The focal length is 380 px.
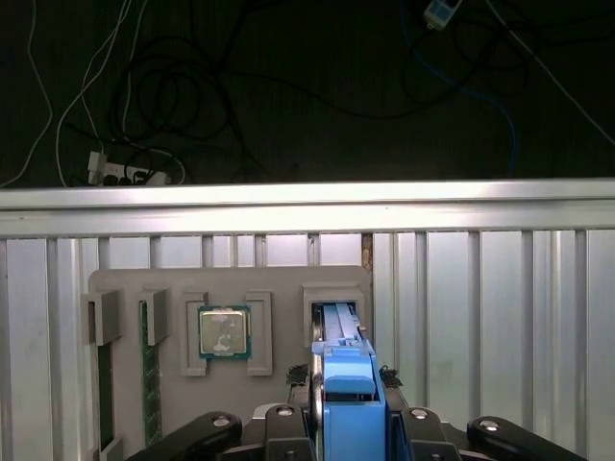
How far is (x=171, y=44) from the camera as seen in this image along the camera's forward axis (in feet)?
3.626

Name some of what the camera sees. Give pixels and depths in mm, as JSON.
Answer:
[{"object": "grey plastic tray", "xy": [278, 288], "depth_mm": 276}, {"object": "flat grey blue-railed metal disk", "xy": [338, 330], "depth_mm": 187}]

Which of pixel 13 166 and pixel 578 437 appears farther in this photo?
pixel 13 166

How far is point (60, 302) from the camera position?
28.6 cm

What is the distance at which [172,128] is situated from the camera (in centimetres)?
110.8

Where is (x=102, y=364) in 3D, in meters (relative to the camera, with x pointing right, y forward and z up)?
(-0.146, 0.267, -0.092)

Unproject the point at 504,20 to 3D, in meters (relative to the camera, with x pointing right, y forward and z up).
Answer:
(0.565, 1.080, 0.617)

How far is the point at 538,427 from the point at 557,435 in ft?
0.051

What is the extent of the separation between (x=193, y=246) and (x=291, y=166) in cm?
83.7

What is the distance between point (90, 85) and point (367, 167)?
857 millimetres

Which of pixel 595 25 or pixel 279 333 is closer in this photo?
pixel 279 333

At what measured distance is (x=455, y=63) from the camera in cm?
108.5

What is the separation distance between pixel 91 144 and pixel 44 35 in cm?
36.3

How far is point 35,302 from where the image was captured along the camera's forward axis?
11.26 inches

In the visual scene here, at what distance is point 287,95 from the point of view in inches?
42.99

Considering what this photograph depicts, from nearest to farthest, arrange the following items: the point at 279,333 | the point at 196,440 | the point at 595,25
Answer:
the point at 196,440 → the point at 279,333 → the point at 595,25

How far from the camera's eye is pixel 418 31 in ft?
3.549

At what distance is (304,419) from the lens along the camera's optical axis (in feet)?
0.370
